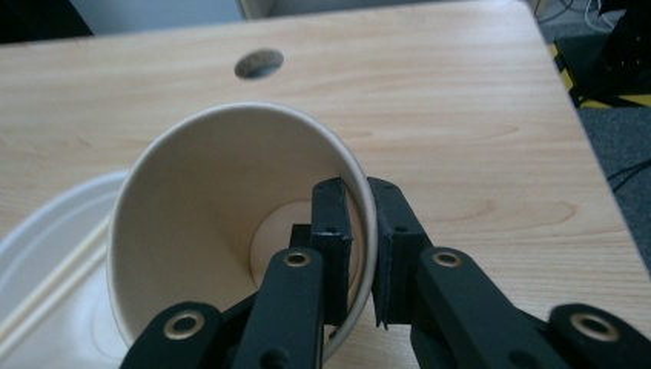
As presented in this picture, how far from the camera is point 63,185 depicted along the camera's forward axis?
27.1cm

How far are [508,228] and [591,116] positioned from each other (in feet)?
3.973

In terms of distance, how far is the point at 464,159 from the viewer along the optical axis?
0.218 meters

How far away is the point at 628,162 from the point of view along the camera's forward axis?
3.166 ft

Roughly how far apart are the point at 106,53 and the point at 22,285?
31.8cm

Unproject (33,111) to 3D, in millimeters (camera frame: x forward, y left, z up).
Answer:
(349, 307, 78)

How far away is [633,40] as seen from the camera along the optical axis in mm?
986

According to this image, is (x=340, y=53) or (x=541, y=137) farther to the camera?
(x=340, y=53)

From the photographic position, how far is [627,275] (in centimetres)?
16.3

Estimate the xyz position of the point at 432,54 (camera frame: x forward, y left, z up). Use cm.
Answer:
(28.8, -9.4, 11.3)

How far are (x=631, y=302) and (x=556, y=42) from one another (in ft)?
4.565

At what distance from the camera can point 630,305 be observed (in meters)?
0.156

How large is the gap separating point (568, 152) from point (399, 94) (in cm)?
12.1

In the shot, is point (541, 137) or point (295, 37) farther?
point (295, 37)

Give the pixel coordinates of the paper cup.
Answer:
[231,237]

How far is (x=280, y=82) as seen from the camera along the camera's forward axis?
0.989ft

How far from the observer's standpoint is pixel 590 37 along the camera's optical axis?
3.854 feet

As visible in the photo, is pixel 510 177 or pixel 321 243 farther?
pixel 510 177
